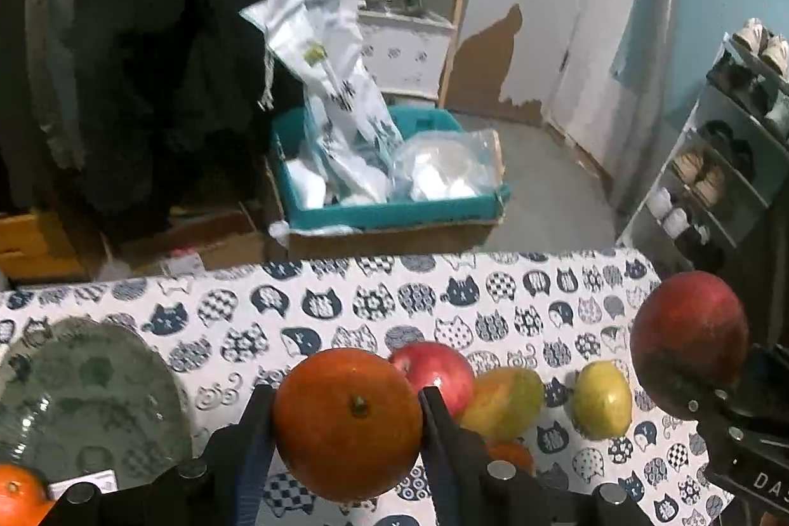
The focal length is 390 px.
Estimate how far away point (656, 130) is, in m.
1.031
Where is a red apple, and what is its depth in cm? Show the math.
Position in the image: (426, 363)
Edge pixels: (403, 347), (471, 396)
Size in pixels = √((471 - 403)² + (396 - 347)²) = 84 px
Physical size ≈ 6.6 cm
Depth = focal length × physical size / size in pixels = 390 × 6.6 / 84 = 30.6 cm
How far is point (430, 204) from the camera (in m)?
0.536
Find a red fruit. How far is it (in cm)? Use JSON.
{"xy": [669, 348], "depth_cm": 12.6}
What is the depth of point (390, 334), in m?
0.372
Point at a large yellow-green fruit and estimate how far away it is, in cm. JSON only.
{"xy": [602, 399], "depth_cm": 30.3}
